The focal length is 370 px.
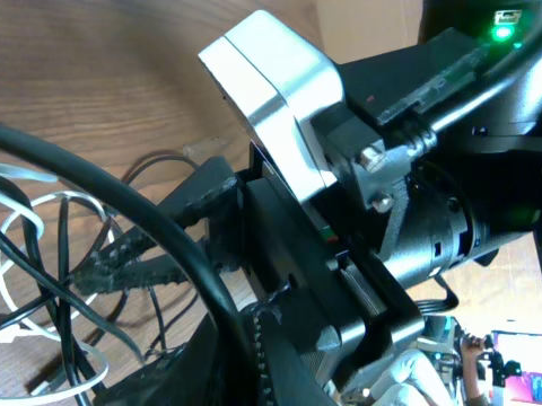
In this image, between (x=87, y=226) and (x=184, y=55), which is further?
(x=184, y=55)

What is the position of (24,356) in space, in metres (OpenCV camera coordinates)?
(-0.178, 0.111, 0.247)

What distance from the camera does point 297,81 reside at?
0.09 m

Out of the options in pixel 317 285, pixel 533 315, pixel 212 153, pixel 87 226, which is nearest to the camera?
pixel 317 285

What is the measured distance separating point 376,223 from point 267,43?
68 millimetres

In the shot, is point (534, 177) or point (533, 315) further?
point (533, 315)

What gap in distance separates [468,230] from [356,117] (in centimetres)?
10.6

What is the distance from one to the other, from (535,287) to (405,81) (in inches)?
35.25

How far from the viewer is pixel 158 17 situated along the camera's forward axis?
395 mm

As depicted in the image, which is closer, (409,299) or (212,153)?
(409,299)

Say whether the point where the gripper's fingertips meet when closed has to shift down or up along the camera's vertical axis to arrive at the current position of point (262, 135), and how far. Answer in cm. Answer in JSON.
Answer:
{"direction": "up", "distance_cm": 5.0}

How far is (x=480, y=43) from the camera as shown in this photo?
0.09 meters

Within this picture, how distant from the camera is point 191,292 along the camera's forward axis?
0.40m

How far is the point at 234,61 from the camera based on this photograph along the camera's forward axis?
0.313ft

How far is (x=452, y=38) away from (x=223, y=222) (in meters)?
0.11

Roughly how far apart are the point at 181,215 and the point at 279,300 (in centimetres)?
5.4

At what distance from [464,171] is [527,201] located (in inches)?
1.37

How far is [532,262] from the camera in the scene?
783 mm

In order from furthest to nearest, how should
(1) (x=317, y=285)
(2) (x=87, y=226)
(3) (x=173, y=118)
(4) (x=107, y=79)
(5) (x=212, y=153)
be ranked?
(5) (x=212, y=153)
(3) (x=173, y=118)
(4) (x=107, y=79)
(2) (x=87, y=226)
(1) (x=317, y=285)

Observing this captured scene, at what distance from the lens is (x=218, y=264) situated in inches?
7.15

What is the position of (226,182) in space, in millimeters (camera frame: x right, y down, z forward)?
(-18, -8, 149)

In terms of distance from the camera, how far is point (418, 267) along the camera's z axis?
154 mm

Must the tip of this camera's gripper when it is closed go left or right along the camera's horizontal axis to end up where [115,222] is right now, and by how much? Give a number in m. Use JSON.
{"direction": "left", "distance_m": 0.133}

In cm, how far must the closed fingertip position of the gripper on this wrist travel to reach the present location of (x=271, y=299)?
2.7

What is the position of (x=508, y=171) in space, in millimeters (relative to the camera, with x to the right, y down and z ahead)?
(106, -14, 173)

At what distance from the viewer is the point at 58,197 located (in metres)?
0.28

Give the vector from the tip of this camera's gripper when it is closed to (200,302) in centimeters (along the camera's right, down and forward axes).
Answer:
(-7.2, 8.0, 31.8)
